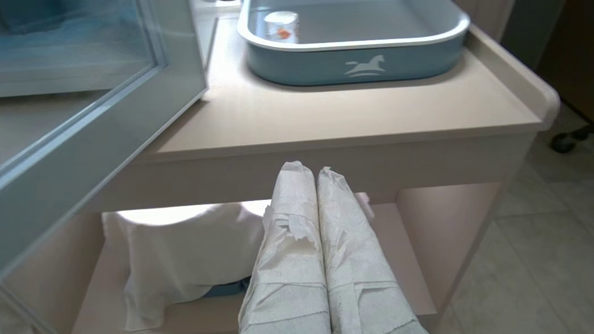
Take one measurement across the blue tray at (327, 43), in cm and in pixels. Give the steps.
True span ≈ 30.7 cm
Endpoints: (247, 43), (463, 43)
Apparent span = 463 − 247 = 216 px
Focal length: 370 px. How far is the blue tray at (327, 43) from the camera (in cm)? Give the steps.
Distance = focal length × true span ÷ apparent span = 370 × 30.7 ÷ 216 = 52.6 cm
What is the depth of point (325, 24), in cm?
69.3
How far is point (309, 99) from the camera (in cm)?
50.9
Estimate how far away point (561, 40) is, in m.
1.941
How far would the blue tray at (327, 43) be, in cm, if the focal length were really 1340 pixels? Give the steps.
Distance = focal length × true span ÷ apparent span = 1340 × 30.7 ÷ 216 = 190.5 cm
